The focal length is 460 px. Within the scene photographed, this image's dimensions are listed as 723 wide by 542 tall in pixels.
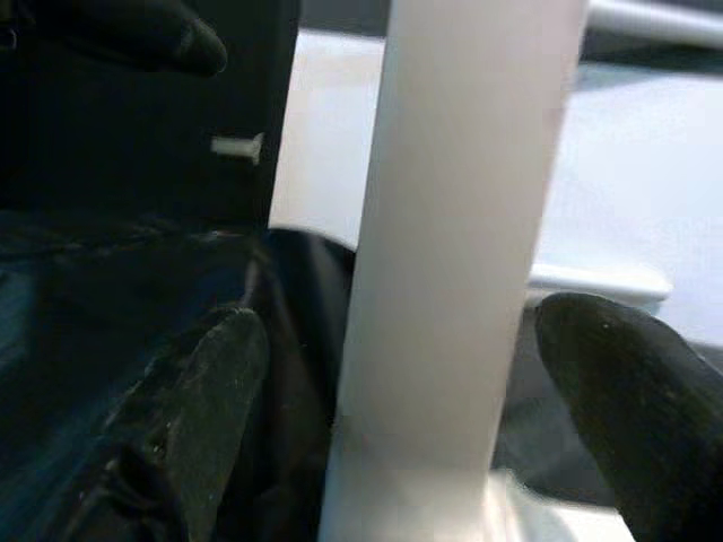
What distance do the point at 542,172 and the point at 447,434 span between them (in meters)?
0.060

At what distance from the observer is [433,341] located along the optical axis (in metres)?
0.097

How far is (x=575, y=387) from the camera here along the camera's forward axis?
0.087 m

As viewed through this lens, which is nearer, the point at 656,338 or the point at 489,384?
the point at 656,338

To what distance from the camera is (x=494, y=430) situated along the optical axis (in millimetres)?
106

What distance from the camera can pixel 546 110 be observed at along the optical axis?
0.298 feet

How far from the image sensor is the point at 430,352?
0.321ft

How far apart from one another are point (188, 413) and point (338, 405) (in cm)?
5.5

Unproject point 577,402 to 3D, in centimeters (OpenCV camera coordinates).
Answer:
(4.1, 2.6, 8.7)

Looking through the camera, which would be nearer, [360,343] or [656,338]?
[656,338]

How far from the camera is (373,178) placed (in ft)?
0.331

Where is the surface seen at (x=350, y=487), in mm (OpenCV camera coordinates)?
(-3, 53, 110)

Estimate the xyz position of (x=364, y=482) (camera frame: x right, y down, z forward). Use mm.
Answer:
(1, 51, 108)

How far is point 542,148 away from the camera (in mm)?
92

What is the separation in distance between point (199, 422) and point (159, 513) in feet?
0.042

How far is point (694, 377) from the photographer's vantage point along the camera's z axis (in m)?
0.063

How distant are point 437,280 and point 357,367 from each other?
29mm

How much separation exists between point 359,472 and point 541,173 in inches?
3.10

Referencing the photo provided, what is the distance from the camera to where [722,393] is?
0.198ft

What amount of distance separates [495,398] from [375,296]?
36 millimetres
